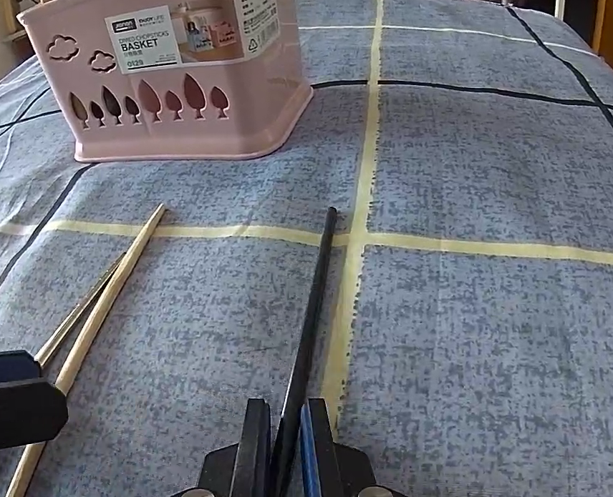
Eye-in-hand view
**Question:** Would you say the surface at <480, 137> or the surface at <351, 492> is farther from the camera?
[A] the surface at <351, 492>
[B] the surface at <480, 137>
**Answer:** [B] the surface at <480, 137>

**Question:** How far from the camera would you say the surface at <604, 161> is?
[A] 7.7 inches
[B] 16.9 inches
[C] 37.2 inches
**Answer:** [A] 7.7 inches

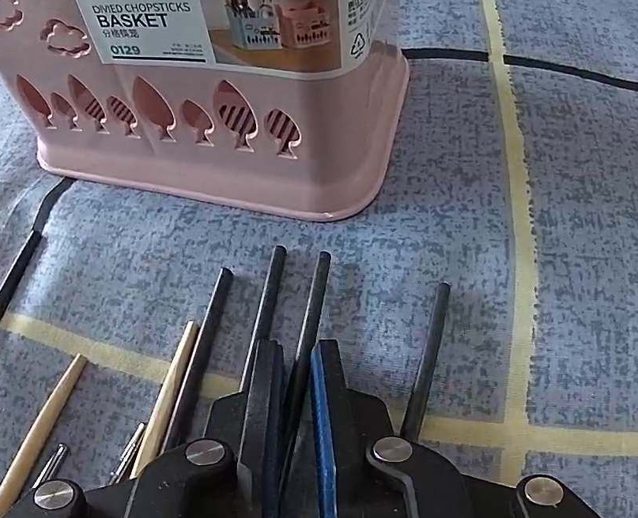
**Question:** Would you say the surface at <588, 242> or the surface at <626, 60> is farther from the camera?
[A] the surface at <626, 60>
[B] the surface at <588, 242>
**Answer:** [A] the surface at <626, 60>

**Question:** How far from the camera would you say the surface at <401, 381> is?
[A] 3.5 inches
[B] 4.9 inches
**Answer:** [B] 4.9 inches

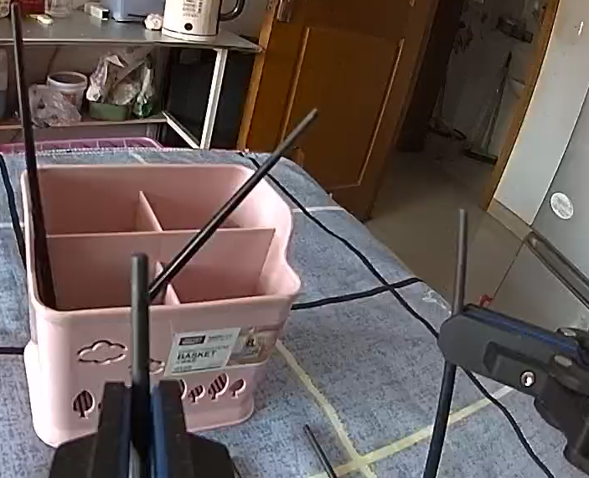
**Question:** Would you say the surface at <431, 209> or the surface at <460, 177> is farther from the camera?
[A] the surface at <460, 177>
[B] the surface at <431, 209>
**Answer:** [A] the surface at <460, 177>

**Question:** How far from the camera would you say the surface at <177, 70> is?
[A] 63.6 inches
[B] 143.7 inches
[C] 95.6 inches
[D] 216.0 inches
**Answer:** [A] 63.6 inches

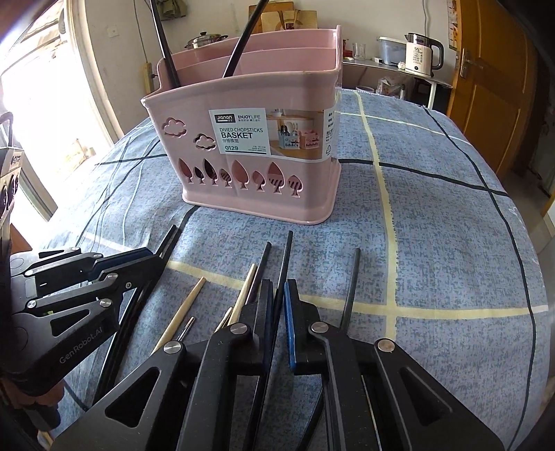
**Question:** Would you say the surface at <284, 303> or the surface at <138, 245> is farther from the camera?
[A] the surface at <138, 245>
[B] the surface at <284, 303>
**Answer:** [A] the surface at <138, 245>

**Question:** How far from the camera would you say the surface at <290, 201> is?
[A] 10.9 inches
[B] 6.2 inches
**Answer:** [B] 6.2 inches

